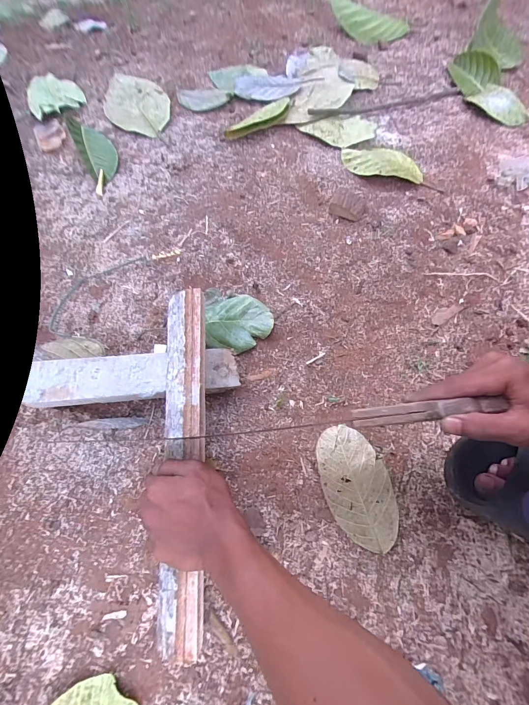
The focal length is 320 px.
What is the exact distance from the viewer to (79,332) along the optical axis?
0.512 meters

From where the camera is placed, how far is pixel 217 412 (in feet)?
1.497

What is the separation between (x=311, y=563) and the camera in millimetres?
378

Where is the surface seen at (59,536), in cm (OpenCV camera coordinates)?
(-26.1, 23.4, 40.2)

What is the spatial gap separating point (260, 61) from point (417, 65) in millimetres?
378

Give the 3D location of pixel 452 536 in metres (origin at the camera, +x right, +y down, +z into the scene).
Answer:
(0.226, 0.221, 0.381)

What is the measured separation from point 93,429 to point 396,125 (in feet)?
2.700

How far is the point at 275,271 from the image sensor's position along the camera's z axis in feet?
1.793

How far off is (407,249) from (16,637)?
2.472 feet

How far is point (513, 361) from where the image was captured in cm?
26.8

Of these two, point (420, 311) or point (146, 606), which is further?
point (420, 311)

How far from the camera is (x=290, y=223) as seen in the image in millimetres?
585

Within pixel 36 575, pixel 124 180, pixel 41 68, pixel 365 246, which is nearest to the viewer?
pixel 36 575

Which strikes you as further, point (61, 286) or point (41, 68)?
point (41, 68)

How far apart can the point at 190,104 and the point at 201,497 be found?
0.828 meters

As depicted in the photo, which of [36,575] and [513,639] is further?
[36,575]

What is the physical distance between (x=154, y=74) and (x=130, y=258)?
22.12 inches

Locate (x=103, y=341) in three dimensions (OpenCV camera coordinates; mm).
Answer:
(-256, -18, 505)

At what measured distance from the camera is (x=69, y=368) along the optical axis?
0.423 metres

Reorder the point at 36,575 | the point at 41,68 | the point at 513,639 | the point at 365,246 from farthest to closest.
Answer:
the point at 41,68, the point at 365,246, the point at 36,575, the point at 513,639

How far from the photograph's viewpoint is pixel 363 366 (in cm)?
47.2

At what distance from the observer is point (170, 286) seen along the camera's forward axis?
53.9 cm

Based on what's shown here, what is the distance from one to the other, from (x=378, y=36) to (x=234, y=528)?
3.740 feet
